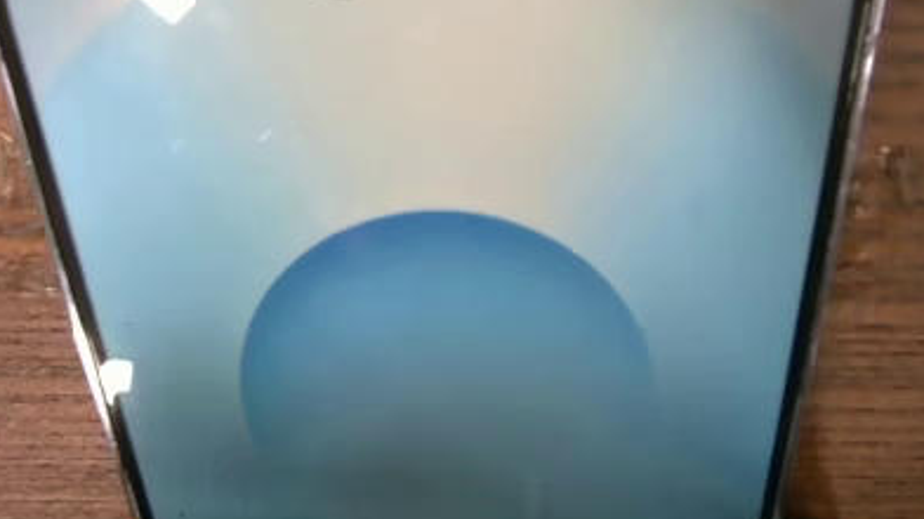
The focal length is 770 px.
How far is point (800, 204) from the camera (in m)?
0.067
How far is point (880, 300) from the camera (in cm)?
8.2
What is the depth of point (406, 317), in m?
0.071
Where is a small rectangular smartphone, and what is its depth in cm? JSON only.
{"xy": [437, 119], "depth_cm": 6.3}
